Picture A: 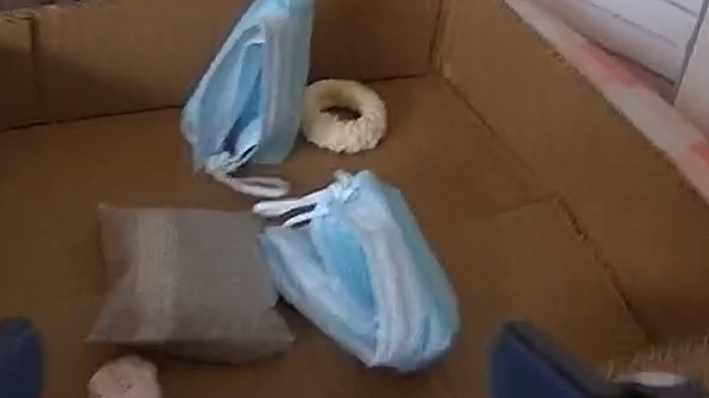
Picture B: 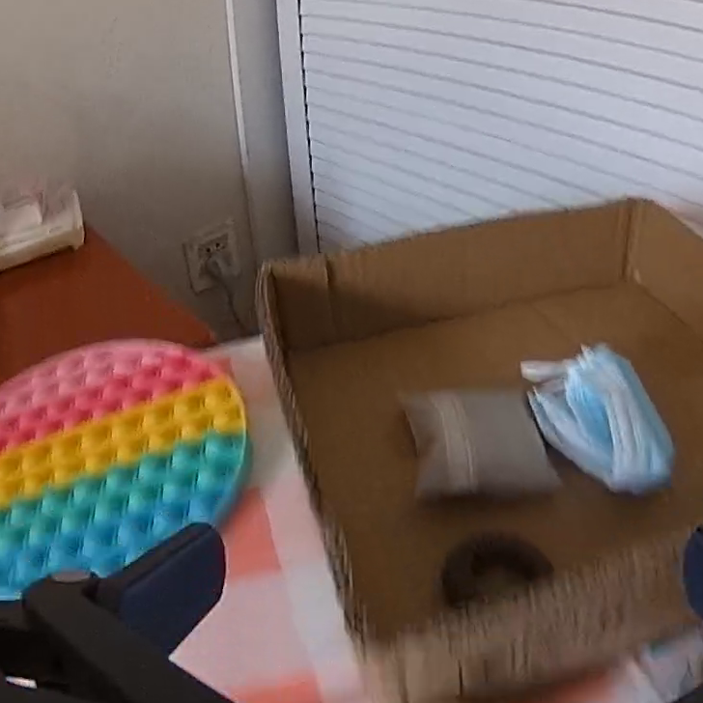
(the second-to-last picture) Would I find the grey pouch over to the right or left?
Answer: left
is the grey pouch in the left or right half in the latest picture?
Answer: right
